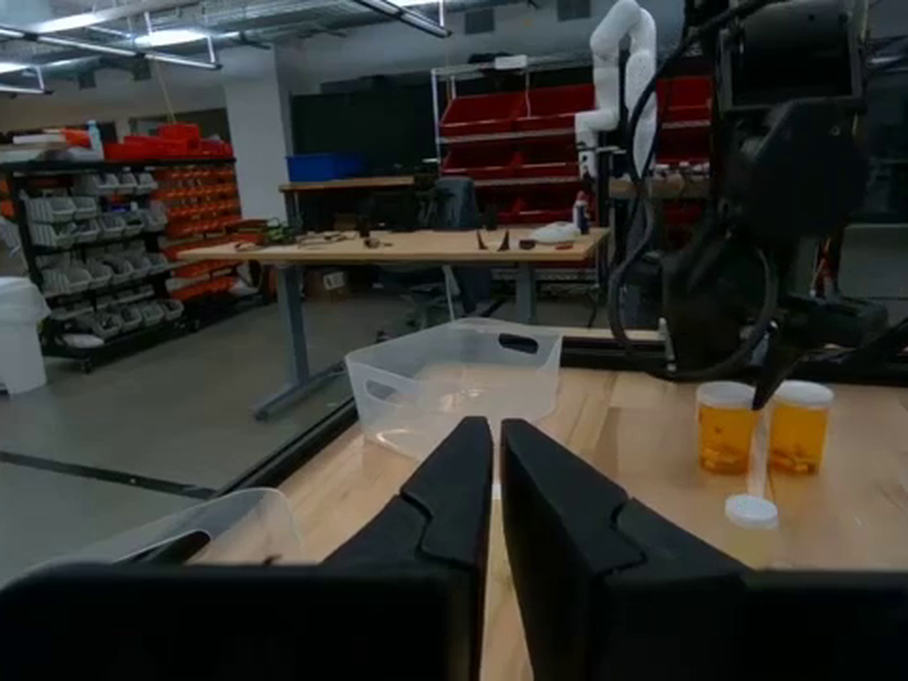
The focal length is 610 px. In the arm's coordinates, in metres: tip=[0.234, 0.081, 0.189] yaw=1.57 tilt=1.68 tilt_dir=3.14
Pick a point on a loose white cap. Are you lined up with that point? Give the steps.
Loose white cap: pixel (753, 509)
Going straight down, the gripper lands: below the image
Gap right in the image ~ 0.202 m
Gap up in the image ~ 0.304 m
Image right, in the arm's axes = (cos(yaw), sin(yaw)) = (cos(1.57), sin(1.57)) = (0.001, 1.000)
Image up, in the arm's axes = (-sin(yaw), cos(yaw)) = (-1.000, 0.001)
Move = gap right * image right + gap up * image up = 0.202 * (0.001, 1.000) + 0.304 * (-1.000, 0.001) = (-0.304, 0.202) m
New position = tip + move = (0.234, 0.081) + (-0.304, 0.202) = (-0.070, 0.283) m
Distance to move = sqrt((-0.304)**2 + 0.202**2) = 0.365 m
Lined up (within 0.02 m)? 0.365 >= 0.02, so no
